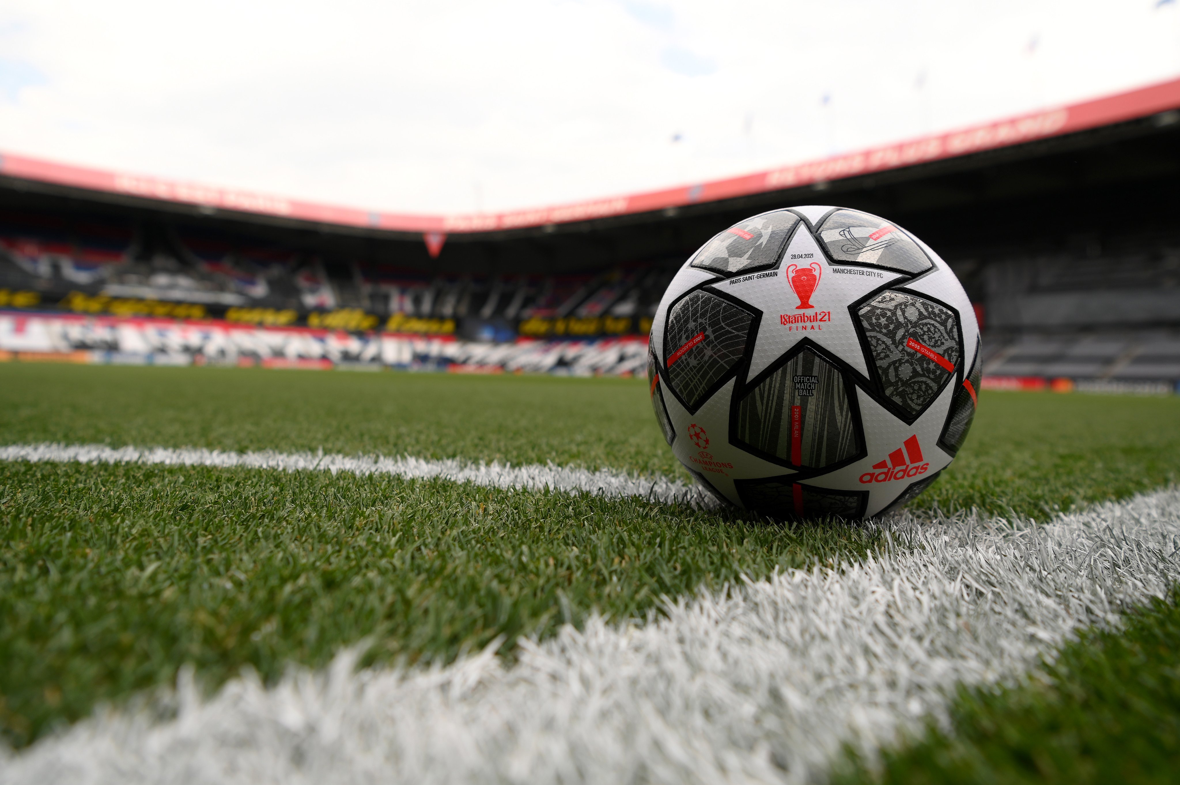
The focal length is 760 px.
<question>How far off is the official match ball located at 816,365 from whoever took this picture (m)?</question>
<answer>0.490 metres</answer>
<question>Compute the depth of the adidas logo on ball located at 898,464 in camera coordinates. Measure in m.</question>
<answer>0.515 metres</answer>
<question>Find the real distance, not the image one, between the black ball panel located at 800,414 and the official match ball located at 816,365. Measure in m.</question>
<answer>0.034 metres</answer>
